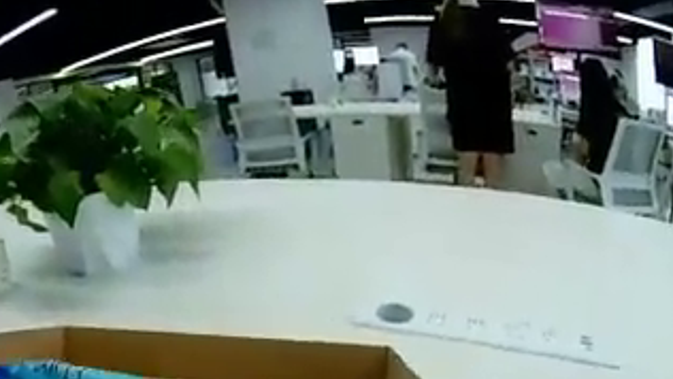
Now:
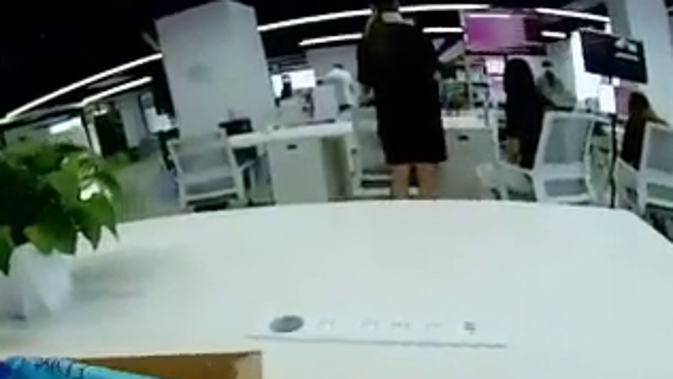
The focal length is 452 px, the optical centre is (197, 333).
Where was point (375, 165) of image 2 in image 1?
[442, 149]
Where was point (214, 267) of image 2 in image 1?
[300, 238]
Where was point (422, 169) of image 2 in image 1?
[489, 159]
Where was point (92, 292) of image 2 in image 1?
[161, 253]
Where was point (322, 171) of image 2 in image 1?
[387, 150]
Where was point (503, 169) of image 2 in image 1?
[572, 169]
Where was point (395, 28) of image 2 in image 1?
[471, 13]
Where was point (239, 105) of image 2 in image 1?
[302, 75]
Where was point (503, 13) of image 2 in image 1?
[580, 13]
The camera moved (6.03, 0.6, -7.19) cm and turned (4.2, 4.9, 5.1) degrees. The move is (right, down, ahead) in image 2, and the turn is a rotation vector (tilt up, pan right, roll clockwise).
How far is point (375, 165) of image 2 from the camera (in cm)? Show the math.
Same point in image 1: (442, 149)
Lens distortion: too large to triangulate
Estimated depth ≈ 271.5 cm
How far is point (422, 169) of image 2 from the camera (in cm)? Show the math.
Same point in image 1: (489, 159)
Lens distortion: too large to triangulate
Estimated depth ≈ 235.7 cm
